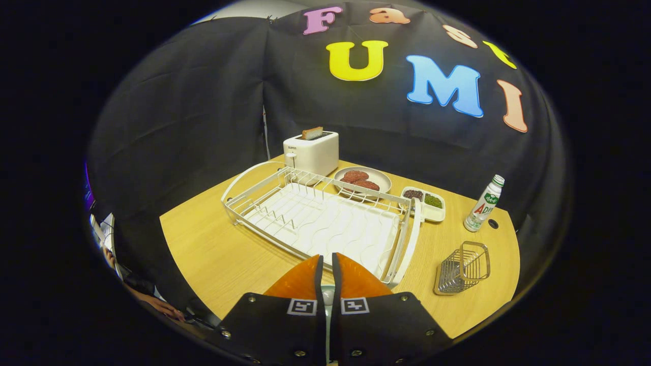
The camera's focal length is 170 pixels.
What's the range from the camera to pixel [341, 122]?
29.9 inches.
Kindly provide the distance between pixel [205, 224] and pixel [263, 116].
34.4 inches.
Between pixel [266, 285] and pixel [283, 114], what's the distance?
37.9 inches.
Please report the distance between the lens and pixel [243, 106].
30.5 inches.
Need depth of pixel [266, 285] from the camera.
9.5 inches.
Distance from pixel [243, 106] to pixel [307, 91]?
15.6 inches.
Depth order question: does pixel [205, 224] come after pixel [263, 116] going away from the camera?
No.
